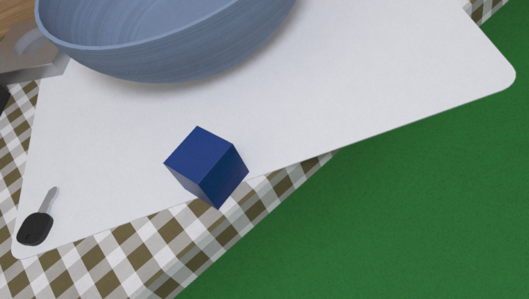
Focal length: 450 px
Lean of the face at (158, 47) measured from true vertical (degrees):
4 deg
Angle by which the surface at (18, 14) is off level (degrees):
90 deg
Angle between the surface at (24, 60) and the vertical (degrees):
90 deg
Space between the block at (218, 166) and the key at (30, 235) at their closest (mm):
90 millimetres
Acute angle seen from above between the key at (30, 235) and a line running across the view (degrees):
78 deg
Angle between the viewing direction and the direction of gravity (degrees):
40 deg
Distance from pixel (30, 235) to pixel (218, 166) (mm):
136 millimetres
